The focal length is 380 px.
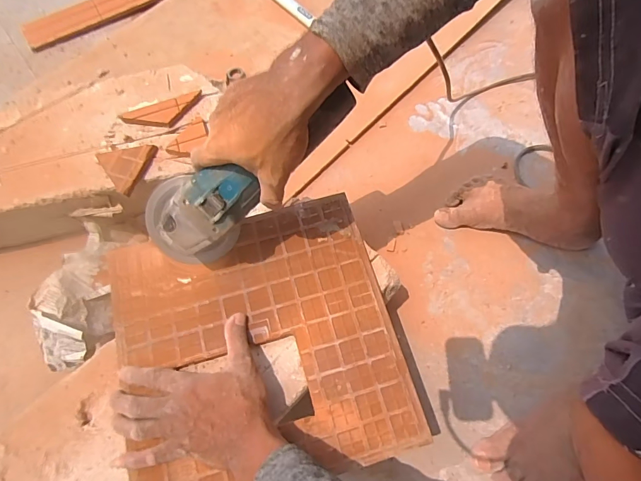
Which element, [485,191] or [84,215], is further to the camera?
[485,191]

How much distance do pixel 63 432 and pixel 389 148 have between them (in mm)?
582

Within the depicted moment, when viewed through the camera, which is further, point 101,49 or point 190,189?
point 101,49

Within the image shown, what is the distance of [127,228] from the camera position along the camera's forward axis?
0.568 meters

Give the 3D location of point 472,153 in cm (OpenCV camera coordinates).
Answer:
(25.7, -14.7, 64.6)

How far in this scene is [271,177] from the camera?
34.3 cm

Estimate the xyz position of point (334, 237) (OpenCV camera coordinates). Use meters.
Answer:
(0.017, -0.003, 0.469)

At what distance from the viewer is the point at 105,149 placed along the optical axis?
0.532 m

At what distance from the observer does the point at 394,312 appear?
543 mm

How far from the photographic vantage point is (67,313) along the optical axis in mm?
455

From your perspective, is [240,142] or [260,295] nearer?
[240,142]

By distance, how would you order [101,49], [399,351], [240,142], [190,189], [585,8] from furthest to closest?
[101,49] > [399,351] > [190,189] > [240,142] > [585,8]

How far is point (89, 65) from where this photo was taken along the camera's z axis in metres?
0.747

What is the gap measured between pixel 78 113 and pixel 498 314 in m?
0.668

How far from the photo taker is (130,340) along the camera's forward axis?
0.425 meters

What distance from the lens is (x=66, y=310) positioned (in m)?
0.455

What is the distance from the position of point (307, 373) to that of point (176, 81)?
46.3 centimetres

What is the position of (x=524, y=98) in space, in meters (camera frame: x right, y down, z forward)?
(0.368, -0.257, 0.692)

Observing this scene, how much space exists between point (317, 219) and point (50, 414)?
35.8cm

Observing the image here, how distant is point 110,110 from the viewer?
0.561m

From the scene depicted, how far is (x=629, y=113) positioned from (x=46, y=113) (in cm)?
68.4

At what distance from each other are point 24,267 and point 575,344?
80.2 cm

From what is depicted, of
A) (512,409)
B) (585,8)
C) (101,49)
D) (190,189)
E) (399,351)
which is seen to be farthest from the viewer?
(101,49)
